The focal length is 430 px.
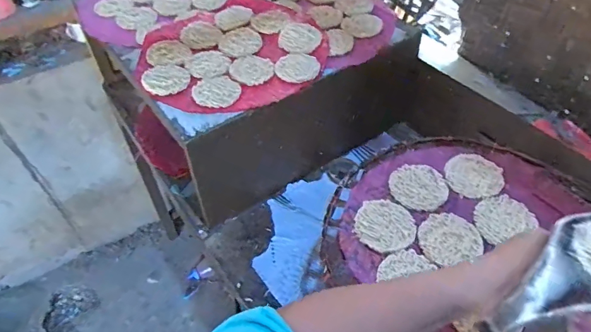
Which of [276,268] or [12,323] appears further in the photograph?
[12,323]

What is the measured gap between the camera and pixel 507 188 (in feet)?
2.003

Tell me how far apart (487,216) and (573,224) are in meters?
0.256

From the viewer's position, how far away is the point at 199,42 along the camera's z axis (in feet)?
2.706

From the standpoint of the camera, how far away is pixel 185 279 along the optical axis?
155.0 centimetres

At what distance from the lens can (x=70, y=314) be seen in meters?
1.488

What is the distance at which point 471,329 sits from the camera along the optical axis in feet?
1.539

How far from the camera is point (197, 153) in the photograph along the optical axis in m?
0.680

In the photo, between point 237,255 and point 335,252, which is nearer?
point 335,252

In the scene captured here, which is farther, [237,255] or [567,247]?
[237,255]

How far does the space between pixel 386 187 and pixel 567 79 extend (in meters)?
0.501

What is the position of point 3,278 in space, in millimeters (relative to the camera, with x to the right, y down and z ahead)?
(-994, 381, 1453)

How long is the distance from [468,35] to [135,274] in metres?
1.336

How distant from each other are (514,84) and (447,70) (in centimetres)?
14.9

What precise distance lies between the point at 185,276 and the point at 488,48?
1.222 meters

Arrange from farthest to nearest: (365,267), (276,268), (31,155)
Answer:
(31,155), (276,268), (365,267)

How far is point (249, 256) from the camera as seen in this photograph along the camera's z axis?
2.671 feet

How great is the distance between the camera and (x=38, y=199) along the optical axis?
143.3 centimetres

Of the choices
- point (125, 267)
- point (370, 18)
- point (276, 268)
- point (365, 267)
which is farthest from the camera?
point (125, 267)

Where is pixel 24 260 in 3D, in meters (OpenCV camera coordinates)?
(-0.941, 0.330, 1.481)

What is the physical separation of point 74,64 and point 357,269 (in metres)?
1.046

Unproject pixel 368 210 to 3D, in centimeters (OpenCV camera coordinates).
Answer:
(10.0, 6.1, 58.4)

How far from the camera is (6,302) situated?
1.492 m
